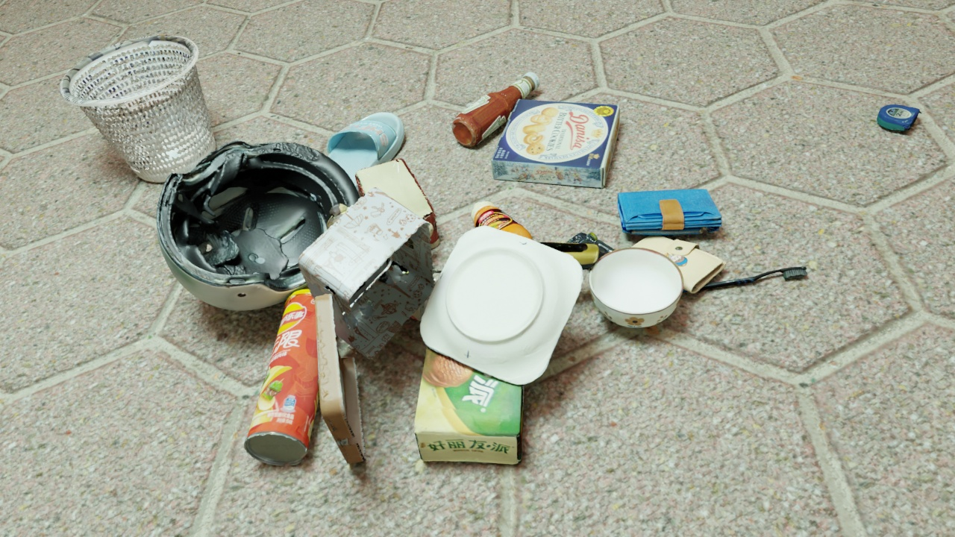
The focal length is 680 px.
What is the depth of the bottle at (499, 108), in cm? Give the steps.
Edges: (455, 137), (538, 77)
Physical size parallel to the image plane ≈ 18.2 cm
Apparent size = √((538 - 455)² + (137 - 77)²) = 102 px
Distance = focal length · physical size / apparent size = 680 · 18.2 / 102 = 121.3 cm
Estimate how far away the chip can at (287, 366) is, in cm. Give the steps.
Edges: (308, 290), (258, 460)
Physical size parallel to the image plane ≈ 21.4 cm
Apparent size = √((308 - 258)² + (460 - 290)²) = 177 px
Distance = focal length · physical size / apparent size = 680 · 21.4 / 177 = 82.2 cm
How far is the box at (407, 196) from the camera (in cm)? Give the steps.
Edges: (355, 175), (439, 237)
Physical size parallel to the image plane ≈ 15.8 cm
Apparent size = √((439 - 355)² + (237 - 175)²) = 104 px
Distance = focal length · physical size / apparent size = 680 · 15.8 / 104 = 103.3 cm
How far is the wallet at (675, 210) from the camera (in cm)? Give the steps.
Edges: (619, 216), (720, 213)
Physical size parallel to the image plane ≈ 14.4 cm
Apparent size = √((720 - 619)² + (216 - 213)²) = 101 px
Distance = focal length · physical size / apparent size = 680 · 14.4 / 101 = 97.0 cm
